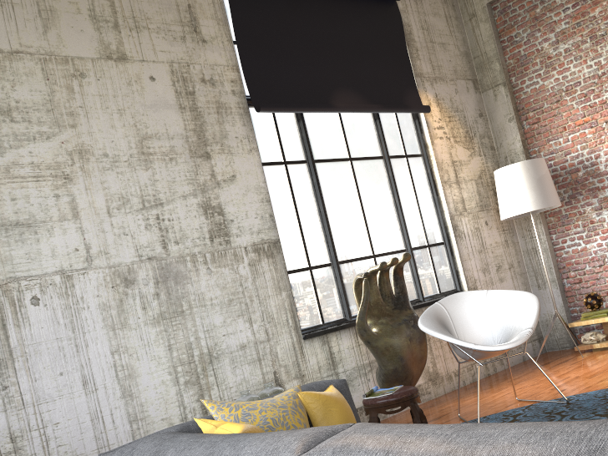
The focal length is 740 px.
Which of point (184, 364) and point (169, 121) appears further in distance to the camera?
point (169, 121)

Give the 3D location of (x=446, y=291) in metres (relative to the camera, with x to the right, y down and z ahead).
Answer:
(1.59, 0.71, 8.19)

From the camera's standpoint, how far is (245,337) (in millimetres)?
6236

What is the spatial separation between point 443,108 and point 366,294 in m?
3.32

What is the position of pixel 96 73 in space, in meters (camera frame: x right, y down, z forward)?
(-1.63, -1.21, 5.94)

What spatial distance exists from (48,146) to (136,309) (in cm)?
136

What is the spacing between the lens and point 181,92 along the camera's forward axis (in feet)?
21.1

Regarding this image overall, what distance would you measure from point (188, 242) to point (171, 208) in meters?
0.31

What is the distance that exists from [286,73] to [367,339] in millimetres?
2707

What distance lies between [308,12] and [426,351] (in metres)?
3.59

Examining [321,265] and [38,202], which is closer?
[38,202]

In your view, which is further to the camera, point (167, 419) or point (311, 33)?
point (311, 33)

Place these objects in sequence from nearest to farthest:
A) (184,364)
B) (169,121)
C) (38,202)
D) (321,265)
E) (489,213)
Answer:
(38,202) → (184,364) → (169,121) → (321,265) → (489,213)

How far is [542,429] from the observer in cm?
152

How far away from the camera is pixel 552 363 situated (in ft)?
26.0

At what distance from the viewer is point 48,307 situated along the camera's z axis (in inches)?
207

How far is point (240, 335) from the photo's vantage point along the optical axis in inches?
245

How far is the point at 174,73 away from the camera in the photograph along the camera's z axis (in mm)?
6420

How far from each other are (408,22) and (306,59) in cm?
188

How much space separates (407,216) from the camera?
8.08 meters

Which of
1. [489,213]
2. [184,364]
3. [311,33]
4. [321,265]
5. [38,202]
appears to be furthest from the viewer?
[489,213]

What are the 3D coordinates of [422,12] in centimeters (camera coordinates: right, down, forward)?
(142, -258, 894)

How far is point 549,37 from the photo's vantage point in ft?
28.6
